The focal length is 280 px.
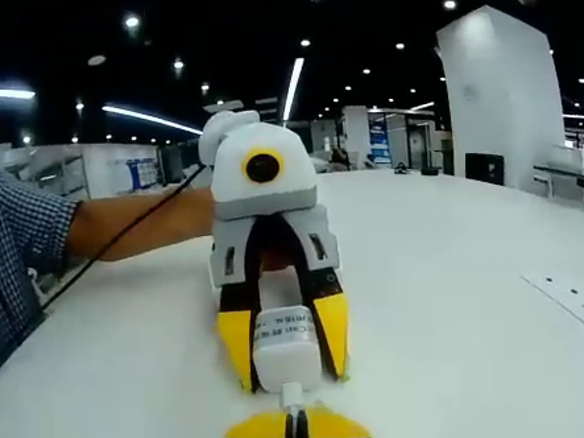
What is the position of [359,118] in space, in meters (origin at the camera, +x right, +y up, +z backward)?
(1.461, 2.296, -5.805)

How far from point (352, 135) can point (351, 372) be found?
6.213m

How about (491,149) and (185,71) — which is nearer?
(491,149)

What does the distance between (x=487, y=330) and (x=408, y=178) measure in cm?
105.4

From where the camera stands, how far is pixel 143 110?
4.531 metres

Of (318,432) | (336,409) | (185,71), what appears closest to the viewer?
(318,432)

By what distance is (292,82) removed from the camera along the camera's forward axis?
5040mm

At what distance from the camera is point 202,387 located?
0.468 ft

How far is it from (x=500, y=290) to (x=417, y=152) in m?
6.231

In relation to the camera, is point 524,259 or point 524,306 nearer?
point 524,306

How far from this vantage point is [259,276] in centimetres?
21.6

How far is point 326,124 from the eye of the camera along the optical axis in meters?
6.013

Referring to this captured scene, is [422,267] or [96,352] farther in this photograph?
[422,267]

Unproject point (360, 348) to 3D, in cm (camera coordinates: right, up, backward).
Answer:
(4.6, -8.4, -16.5)

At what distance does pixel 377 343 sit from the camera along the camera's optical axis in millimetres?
167

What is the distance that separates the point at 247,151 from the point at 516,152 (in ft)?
9.057

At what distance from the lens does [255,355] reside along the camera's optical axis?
129mm

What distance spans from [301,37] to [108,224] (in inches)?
162.18

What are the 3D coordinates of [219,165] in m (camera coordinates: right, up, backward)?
(-0.050, 0.038, -0.187)

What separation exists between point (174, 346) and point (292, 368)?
0.368ft

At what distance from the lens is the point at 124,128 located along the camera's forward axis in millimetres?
4753

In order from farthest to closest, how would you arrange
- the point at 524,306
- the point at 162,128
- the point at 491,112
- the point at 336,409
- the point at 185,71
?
1. the point at 162,128
2. the point at 185,71
3. the point at 491,112
4. the point at 524,306
5. the point at 336,409

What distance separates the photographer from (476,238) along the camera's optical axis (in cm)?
34.6
